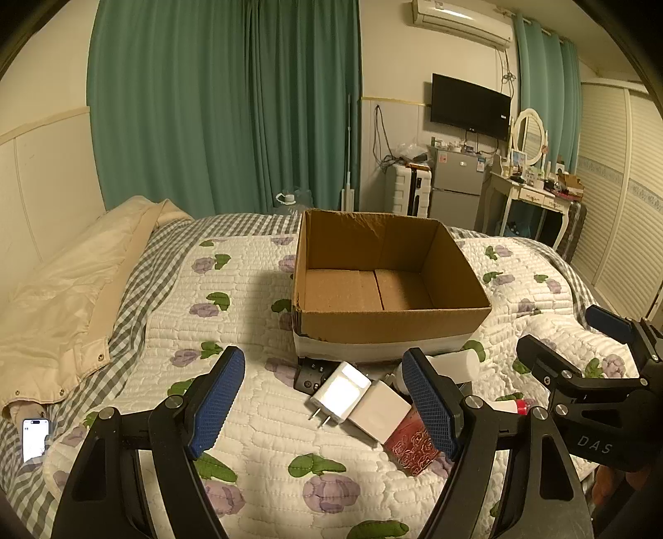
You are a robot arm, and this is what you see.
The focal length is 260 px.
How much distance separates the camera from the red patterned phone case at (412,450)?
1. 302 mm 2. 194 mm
2.
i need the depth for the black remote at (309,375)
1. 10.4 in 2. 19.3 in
1.
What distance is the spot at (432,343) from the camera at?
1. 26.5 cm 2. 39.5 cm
1.
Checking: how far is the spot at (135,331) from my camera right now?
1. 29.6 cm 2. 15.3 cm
1.
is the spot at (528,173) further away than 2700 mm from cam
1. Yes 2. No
2.
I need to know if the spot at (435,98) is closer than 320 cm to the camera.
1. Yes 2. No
1.
